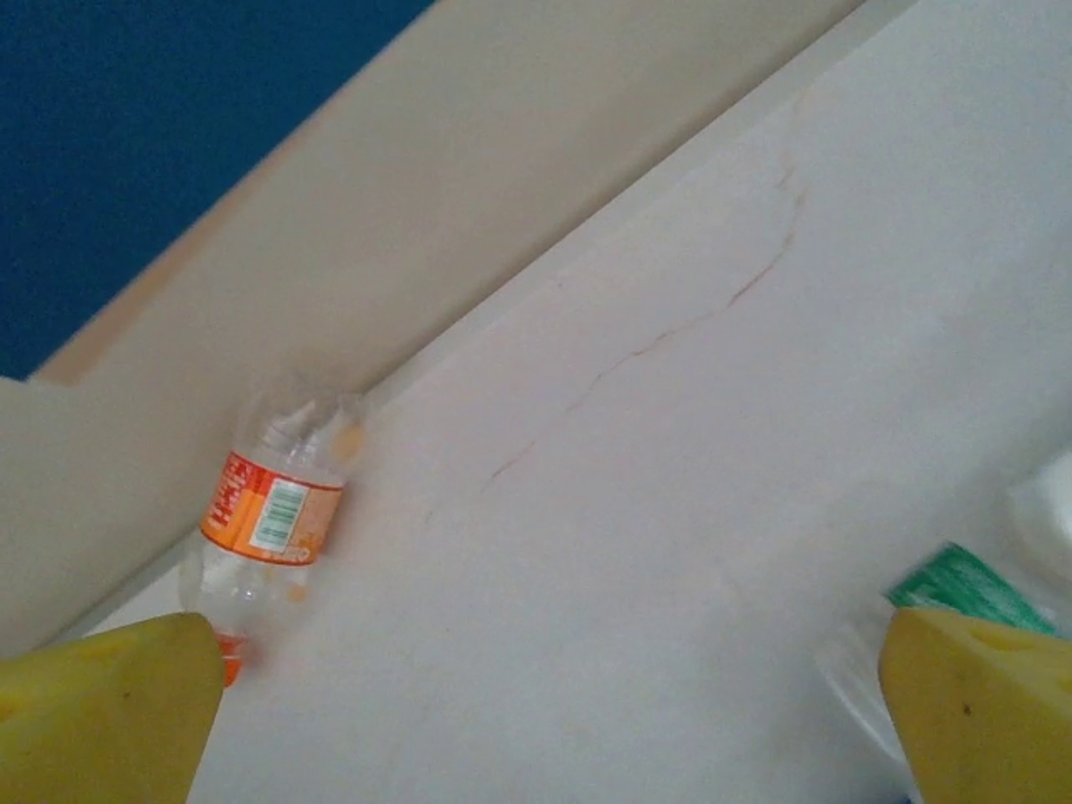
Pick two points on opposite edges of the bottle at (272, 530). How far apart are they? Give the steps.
Actual span ~ 5.4 cm
Opposite edges: (208, 507), (318, 547)
Apparent span = sqrt((318 - 208)**2 + (547 - 507)**2) = 117 px
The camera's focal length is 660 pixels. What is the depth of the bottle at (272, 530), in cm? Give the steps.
Depth = focal length * actual span / apparent span = 660 * 5.4 / 117 = 30.5 cm
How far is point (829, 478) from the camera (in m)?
0.255
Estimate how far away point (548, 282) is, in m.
0.335
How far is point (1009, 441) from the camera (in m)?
0.233
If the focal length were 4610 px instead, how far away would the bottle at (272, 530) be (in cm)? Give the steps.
Depth = focal length * actual span / apparent span = 4610 * 5.4 / 117 = 212.8 cm
